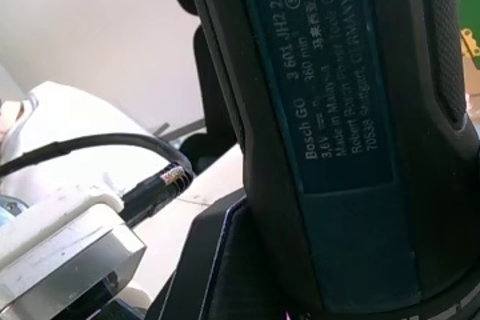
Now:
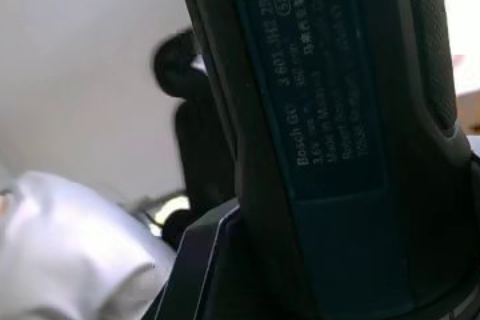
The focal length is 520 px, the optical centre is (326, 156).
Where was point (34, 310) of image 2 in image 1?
hidden
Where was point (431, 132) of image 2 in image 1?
on the gripper
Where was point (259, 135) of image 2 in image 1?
on the gripper
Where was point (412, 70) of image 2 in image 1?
on the gripper
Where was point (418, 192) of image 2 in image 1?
on the gripper
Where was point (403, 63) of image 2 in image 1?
on the gripper
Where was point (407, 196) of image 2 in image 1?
on the gripper
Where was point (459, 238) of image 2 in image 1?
on the gripper
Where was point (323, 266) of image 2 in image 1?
on the gripper
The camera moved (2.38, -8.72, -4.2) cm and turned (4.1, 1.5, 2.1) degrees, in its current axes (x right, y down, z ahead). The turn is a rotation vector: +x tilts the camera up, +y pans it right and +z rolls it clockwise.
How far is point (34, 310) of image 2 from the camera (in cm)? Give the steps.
Match in image 1: hidden, so can't triangulate
Estimated depth ≈ 84.8 cm
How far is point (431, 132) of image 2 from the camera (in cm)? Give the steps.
Match in image 1: it moves with the camera, so can't triangulate
Estimated depth ≈ 6.9 cm
